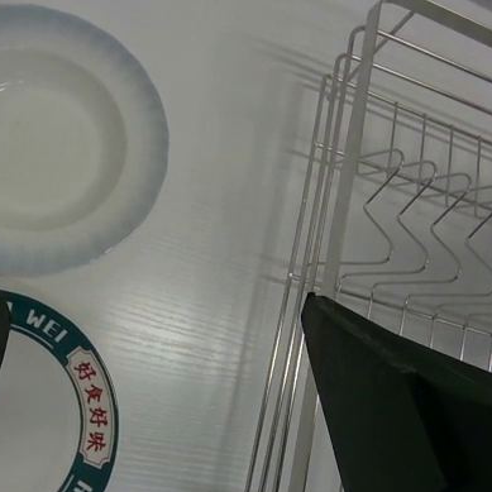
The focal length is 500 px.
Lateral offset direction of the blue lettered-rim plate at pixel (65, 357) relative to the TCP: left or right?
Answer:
Left for the blue lettered-rim plate at pixel (65, 357).
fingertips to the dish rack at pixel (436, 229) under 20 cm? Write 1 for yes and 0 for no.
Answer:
0
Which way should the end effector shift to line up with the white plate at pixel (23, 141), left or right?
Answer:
left
